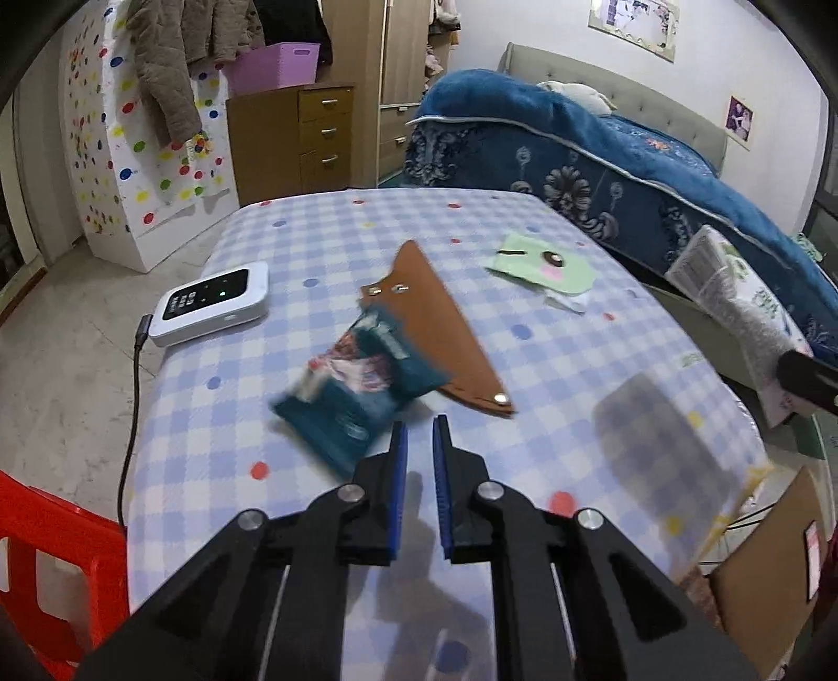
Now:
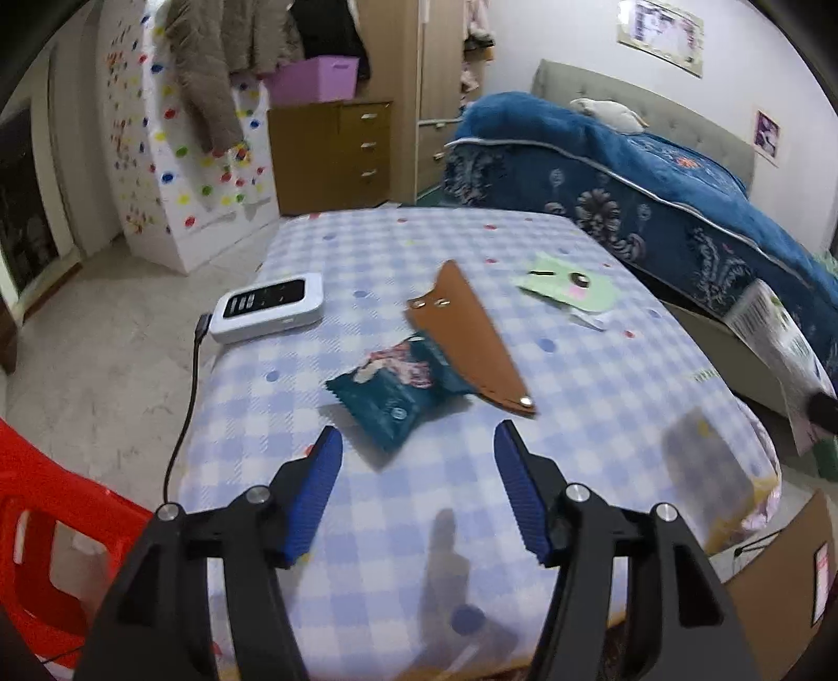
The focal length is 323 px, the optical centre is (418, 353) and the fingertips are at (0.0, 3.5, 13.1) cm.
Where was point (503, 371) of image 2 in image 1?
[473, 364]
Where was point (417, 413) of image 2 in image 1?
[373, 421]
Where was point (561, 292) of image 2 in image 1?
[534, 272]
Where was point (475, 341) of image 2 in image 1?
[440, 330]
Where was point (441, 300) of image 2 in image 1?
[399, 285]
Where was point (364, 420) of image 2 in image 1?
[314, 432]
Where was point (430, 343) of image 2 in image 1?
[387, 336]
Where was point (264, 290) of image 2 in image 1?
[206, 285]
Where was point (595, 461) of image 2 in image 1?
[584, 463]
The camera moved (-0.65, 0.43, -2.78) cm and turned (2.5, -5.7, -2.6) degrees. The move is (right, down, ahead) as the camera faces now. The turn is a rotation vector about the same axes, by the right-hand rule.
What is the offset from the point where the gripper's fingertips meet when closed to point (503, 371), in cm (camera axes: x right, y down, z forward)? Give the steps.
In image 1: (473, 364)
Lens distortion: small
Without the rotation = (473, 364) rotated by (-2.5, 5.7, 2.6) degrees = (506, 382)
Disparity in y = 382 - 371 = 11 px
Pixels from centre = 382 - 353 = 29 px
Depth = (focal length * move down - pixels from centre * move ahead) / disparity = (323 * 0.43 - 29 * (-2.78)) / 11 = (138.89 - (-80.62)) / 11 = 219.51 / 11 = 20.0 cm
Right of the camera = (x - centre x) * depth / focal length = (503 - 418) * 20.0 / 323 = 5.3 cm
Down from the camera = (y - centre y) * depth / focal length = (371 - 353) * 20.0 / 323 = 1.1 cm
Offset = (right, down, depth) - fingertips = (5.3, 1.1, 20.0) - (0.0, 3.5, 13.1) = (5.3, -2.4, 6.9) cm
Between the fingers? no
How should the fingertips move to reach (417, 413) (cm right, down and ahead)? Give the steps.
In image 1: (373, 421)
Lens distortion: small
Without the rotation = (373, 421) rotated by (-2.5, 5.7, 2.6) degrees = (402, 434)
Disparity in y = 434 - 413 = 21 px
Pixels from centre = 434 - 353 = 81 px
Depth = (focal length * move down - pixels from centre * move ahead) / disparity = (323 * 0.43 - 81 * (-2.78)) / 21 = (138.89 - (-225.18)) / 21 = 364.07 / 21 = 17.3 cm
Right of the camera = (x - centre x) * depth / focal length = (417 - 418) * 17.3 / 323 = -0.1 cm
Down from the camera = (y - centre y) * depth / focal length = (413 - 353) * 17.3 / 323 = 3.2 cm
Offset = (right, down, depth) - fingertips = (-0.1, 3.2, 17.3) - (0.0, 3.5, 13.1) = (-0.1, -0.3, 4.2) cm
Between the fingers? no
